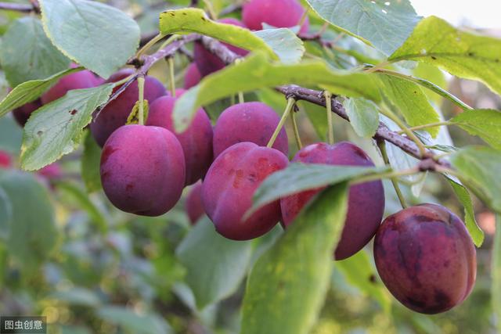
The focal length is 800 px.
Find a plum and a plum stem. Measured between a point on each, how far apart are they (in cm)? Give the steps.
Plum: at (357, 196), depth: about 29.9 cm
Plum stem: at (392, 179), depth: about 31.3 cm
Offset across the image: about 1.7 cm
Depth offset = 31.3 - 29.9 = 1.4 cm
Straight-line distance = sqrt(offset across the image^2 + depth offset^2) = sqrt(1.7^2 + 1.4^2) = 2.2 cm
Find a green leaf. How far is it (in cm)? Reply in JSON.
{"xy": [269, 77], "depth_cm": 26.5}
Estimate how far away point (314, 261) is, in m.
0.260
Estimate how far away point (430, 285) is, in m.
0.295
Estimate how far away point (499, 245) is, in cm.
26.4
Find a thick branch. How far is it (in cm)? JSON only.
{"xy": [321, 100], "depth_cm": 33.0}
